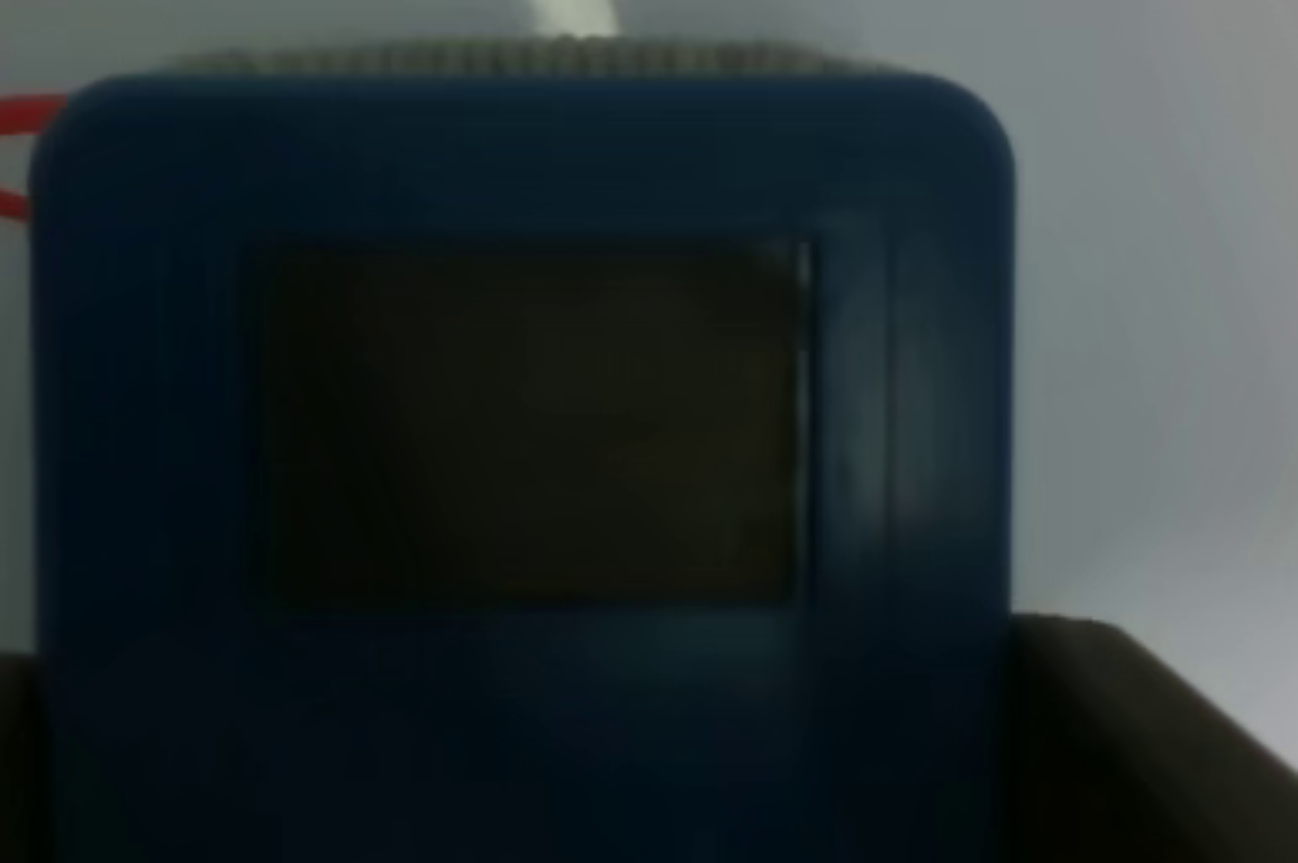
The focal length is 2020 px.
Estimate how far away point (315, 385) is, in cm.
11.0
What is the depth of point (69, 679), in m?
0.110
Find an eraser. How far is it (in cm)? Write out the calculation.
Pixel: (520, 601)
Edge pixels: (38, 571), (1006, 571)
Size in pixels = 1006 - 38 = 968 px
True size ~ 5.3 cm
Distance from the camera = focal length * true size / size in pixels = 2020 * 5.3 / 968 = 11.1 cm
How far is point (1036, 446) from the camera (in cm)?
14.9
